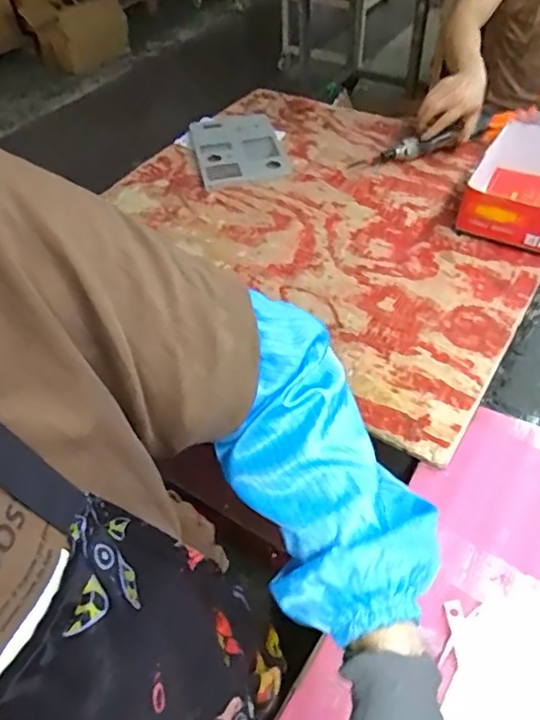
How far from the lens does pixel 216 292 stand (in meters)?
0.32

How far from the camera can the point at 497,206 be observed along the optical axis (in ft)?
3.01

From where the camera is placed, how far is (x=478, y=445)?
711mm

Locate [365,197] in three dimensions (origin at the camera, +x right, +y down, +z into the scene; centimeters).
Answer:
(18.7, -32.0, 110.4)

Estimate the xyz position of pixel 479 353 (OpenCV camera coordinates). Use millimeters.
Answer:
(295, -10, 793)

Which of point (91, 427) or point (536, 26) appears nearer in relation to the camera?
point (91, 427)

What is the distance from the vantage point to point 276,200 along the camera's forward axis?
1098 millimetres

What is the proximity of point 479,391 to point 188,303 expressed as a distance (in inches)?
21.89

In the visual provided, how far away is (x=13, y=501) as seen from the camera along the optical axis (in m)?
0.22

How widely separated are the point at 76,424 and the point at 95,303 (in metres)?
0.05

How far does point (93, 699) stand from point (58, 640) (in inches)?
1.40

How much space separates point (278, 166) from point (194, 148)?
21.0 centimetres

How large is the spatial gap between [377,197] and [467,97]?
1.111 feet

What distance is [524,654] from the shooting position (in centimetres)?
53.5

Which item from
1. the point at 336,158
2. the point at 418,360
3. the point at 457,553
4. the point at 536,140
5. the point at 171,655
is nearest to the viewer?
the point at 171,655

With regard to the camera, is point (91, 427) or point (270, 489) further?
point (270, 489)

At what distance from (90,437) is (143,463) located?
0.157 ft

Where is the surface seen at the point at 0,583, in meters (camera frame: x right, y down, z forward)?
(-0.098, 0.081, 0.204)

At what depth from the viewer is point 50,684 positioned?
0.725 feet

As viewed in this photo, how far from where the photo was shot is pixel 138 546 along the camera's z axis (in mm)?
278

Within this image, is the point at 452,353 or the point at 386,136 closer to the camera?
the point at 452,353

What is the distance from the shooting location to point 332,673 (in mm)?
539

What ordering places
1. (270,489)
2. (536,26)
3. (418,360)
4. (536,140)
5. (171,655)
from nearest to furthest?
(171,655), (270,489), (418,360), (536,140), (536,26)
